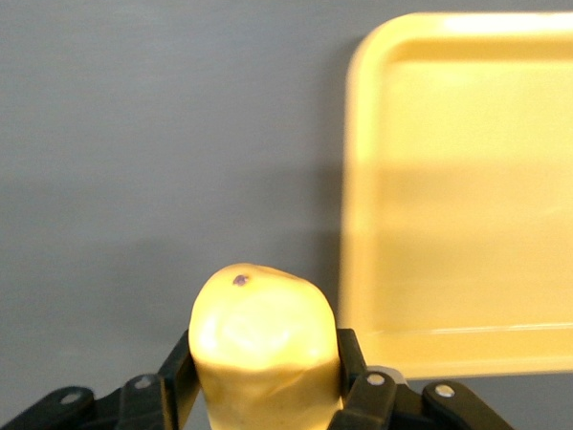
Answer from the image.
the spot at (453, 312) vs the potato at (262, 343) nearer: the potato at (262, 343)
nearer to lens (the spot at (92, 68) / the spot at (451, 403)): the spot at (451, 403)
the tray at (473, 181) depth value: 11 inches
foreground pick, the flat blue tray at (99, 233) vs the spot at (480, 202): not in this picture
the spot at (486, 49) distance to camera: 10 inches
